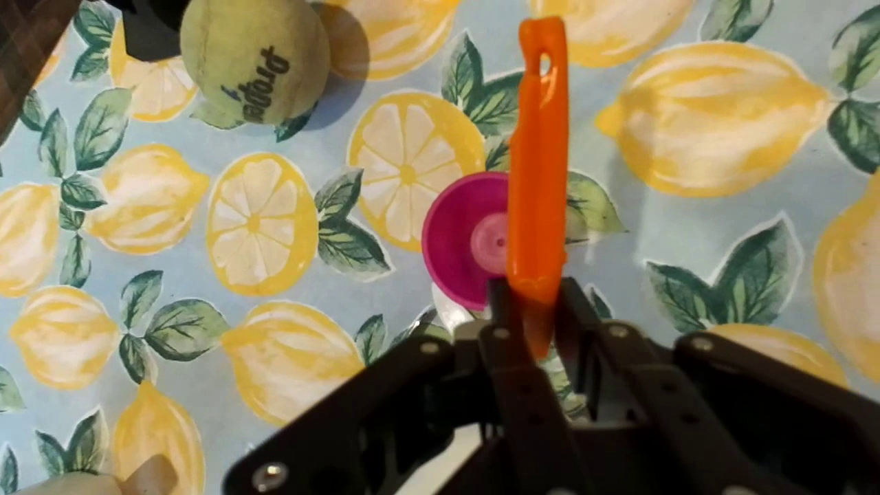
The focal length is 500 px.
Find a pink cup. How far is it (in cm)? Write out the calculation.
Location: (450, 237)
Opposite edges: (461, 306), (466, 176)
Apparent size = √((466 − 461)² + (306 − 176)²) = 130 px
True size ≈ 5.6 cm
Distance = focal length × true size ÷ apparent size = 500 × 5.6 ÷ 130 = 21.5 cm
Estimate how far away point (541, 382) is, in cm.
10.0
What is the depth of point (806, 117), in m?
0.211
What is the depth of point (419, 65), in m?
0.256
